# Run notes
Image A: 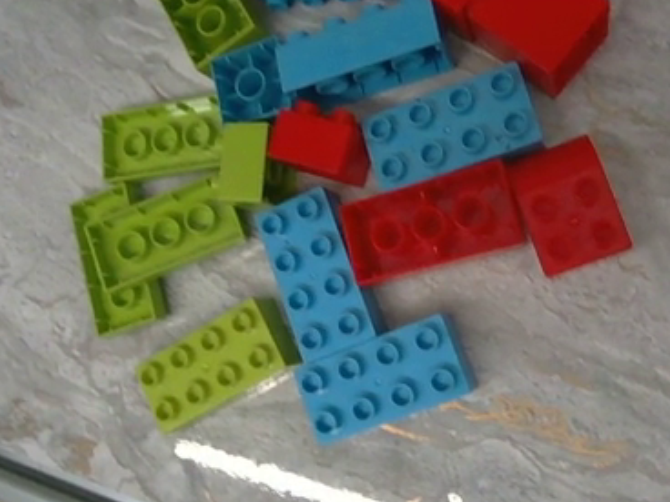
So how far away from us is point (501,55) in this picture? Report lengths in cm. 27.1
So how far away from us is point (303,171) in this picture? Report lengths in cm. 30.2
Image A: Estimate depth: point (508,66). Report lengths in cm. 26.0
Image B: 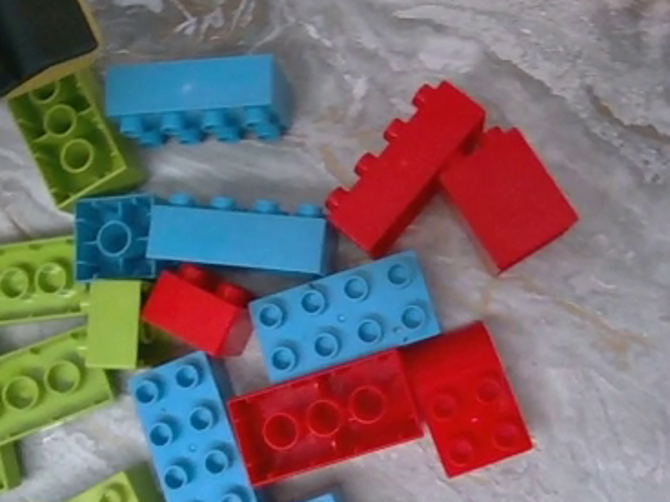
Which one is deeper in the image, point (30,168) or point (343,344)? point (30,168)
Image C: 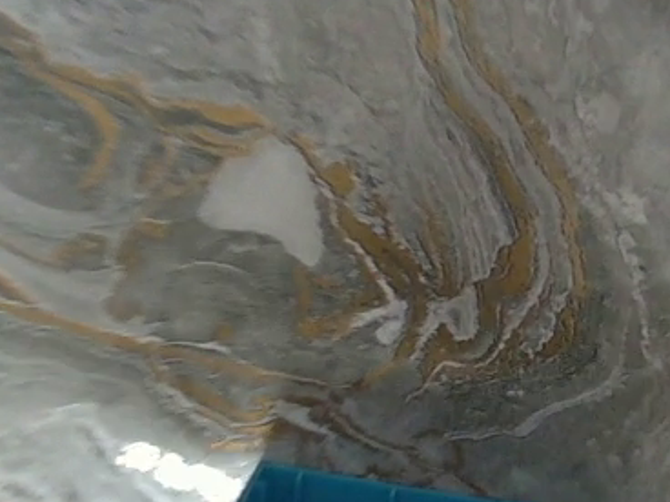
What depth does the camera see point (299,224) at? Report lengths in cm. 11.7
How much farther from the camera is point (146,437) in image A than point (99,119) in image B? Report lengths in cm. 4.7
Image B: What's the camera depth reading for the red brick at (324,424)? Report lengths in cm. 25.0
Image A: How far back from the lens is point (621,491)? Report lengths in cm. 25.2
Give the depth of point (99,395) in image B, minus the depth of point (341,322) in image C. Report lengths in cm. 15.6
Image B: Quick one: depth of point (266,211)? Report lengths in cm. 25.2
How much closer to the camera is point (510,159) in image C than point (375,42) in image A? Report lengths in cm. 15.5
